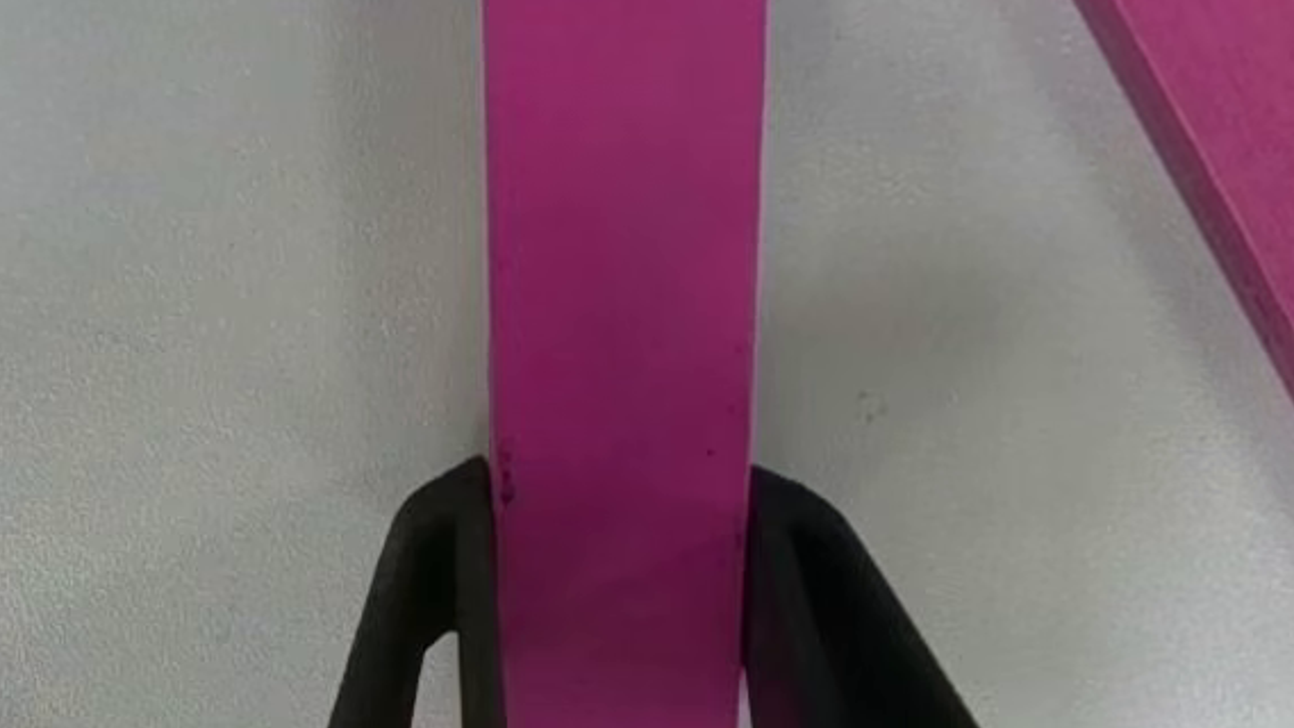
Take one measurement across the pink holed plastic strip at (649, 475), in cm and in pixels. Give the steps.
True size ≈ 1.9 cm
Edges: (496, 475), (747, 475)
Size in pixels = 747 − 496 = 251 px
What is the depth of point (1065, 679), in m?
0.13
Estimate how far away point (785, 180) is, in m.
0.12
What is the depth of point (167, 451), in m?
0.12
